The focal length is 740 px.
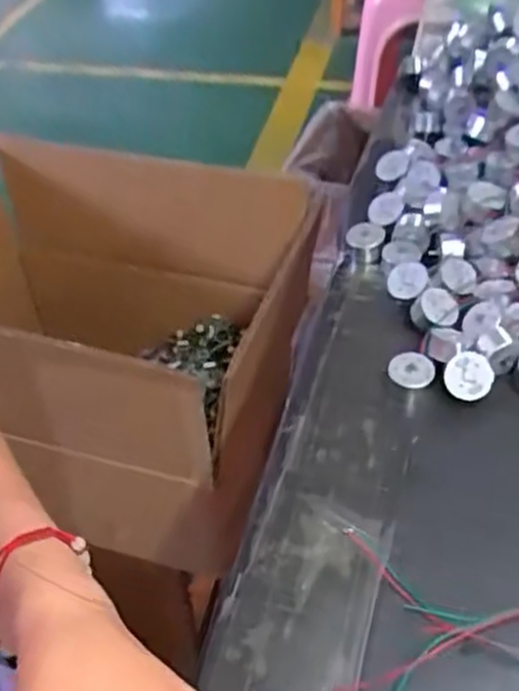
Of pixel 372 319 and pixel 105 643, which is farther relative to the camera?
pixel 372 319

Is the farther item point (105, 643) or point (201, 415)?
point (201, 415)

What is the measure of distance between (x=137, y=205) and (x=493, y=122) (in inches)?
17.64

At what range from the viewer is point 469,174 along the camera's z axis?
0.497 metres

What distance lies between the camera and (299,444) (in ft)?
1.220

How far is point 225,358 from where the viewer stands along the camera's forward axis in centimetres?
83.1

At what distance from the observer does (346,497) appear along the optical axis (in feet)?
1.135

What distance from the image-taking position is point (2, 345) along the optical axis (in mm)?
595

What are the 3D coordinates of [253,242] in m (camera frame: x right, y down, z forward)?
(-0.006, -0.109, 0.803)

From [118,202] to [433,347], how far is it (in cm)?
53.7

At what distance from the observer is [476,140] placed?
0.519 meters

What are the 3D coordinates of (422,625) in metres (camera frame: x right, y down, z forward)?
(0.065, 0.112, 0.288)

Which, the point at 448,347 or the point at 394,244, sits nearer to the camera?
the point at 448,347

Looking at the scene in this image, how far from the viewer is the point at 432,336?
404mm

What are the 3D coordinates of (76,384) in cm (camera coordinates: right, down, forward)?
(-14.6, 3.2, 59.5)

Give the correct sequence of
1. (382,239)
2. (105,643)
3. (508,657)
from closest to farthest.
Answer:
(105,643), (508,657), (382,239)

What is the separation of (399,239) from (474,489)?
0.187 m

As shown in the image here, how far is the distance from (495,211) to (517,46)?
15.3 centimetres

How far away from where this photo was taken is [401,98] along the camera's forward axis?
2.180 ft

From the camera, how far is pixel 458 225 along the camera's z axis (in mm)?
452

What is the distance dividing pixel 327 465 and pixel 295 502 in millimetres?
27

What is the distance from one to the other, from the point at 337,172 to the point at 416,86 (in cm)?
100.8

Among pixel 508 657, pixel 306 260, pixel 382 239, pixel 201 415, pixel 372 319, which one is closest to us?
pixel 508 657
